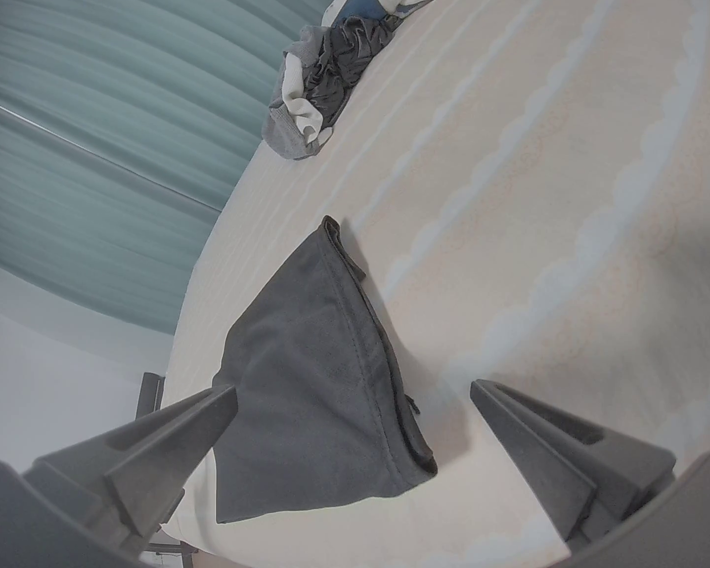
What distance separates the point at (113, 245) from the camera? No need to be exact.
~1491 mm.

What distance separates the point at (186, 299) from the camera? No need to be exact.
~1244 mm.

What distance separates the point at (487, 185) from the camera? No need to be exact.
~130 mm.

